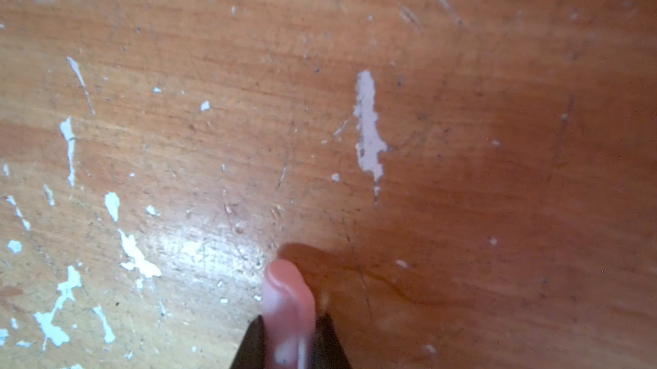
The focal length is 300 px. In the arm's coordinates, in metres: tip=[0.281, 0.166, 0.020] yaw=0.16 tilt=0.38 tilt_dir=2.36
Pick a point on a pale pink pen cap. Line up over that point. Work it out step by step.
Pale pink pen cap: at (288, 299)
Spot straight below the gripper: (286, 334)
Offset right in the picture ≈ 0.001 m
Offset up in the picture ≈ 0.012 m
Picture right, in the arm's axes = (cos(yaw), sin(yaw)) = (cos(0.16), sin(0.16)) = (0.987, 0.159)
Picture up, in the arm's axes = (-sin(yaw), cos(yaw)) = (-0.159, 0.987)
Move = offset right × picture right + offset up × picture up = 0.001 × (0.987, 0.159) + 0.012 × (-0.159, 0.987) = (-0.001, 0.012) m
New position = tip + move = (0.281, 0.166) + (-0.001, 0.012) = (0.280, 0.178) m
Length of the move = √((-0.001)² + 0.012²) = 0.012 m
Lined up already (within 0.02 m)? 0.012 < 0.02, so yes
